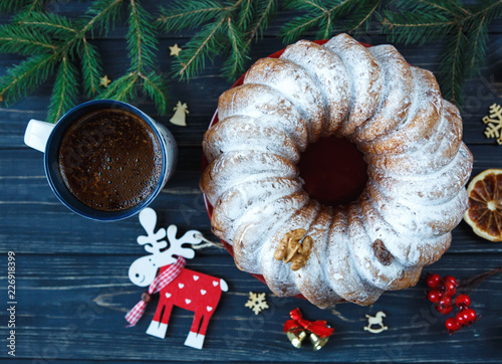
Could you tell me whether the reindeer antler near x=152, y=235 would fit into a gap 5 cm wide?
A) No
B) Yes
Answer:
B
how wide the bundt cake near x=389, y=151 is?
A) 19.9 cm
B) 32.9 cm
Answer:
A
What is the longest measurement of the red and white striped scarf near x=156, y=289?
A) 3.7 cm
B) 0.9 cm
C) 7.7 cm
D) 1.8 cm
Answer:
C
How far back from the lens is the bundt cake near x=389, y=151?
A) 31.4 cm
B) 67.7 cm
C) 99.4 cm
D) 46.1 cm
Answer:
D
Measure the reindeer antler near x=152, y=235 for me, longest side.
A) 4.0 cm
B) 7.4 cm
Answer:
A
Can I get the width of the blue enamel mug near x=104, y=158?
A) 4.5 cm
B) 9.3 cm
C) 2.1 cm
D) 19.3 cm
Answer:
B
At what distance from the camera does the red and white striped scarf near x=156, y=289 appear?
A) 55.5 cm
B) 34.0 cm
Answer:
A
